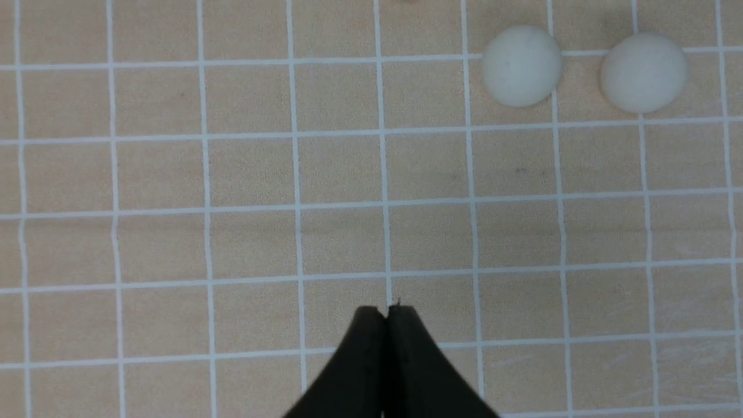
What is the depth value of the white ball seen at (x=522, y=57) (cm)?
Depth: 25.2 centimeters.
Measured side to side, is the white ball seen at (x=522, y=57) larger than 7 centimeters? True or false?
false
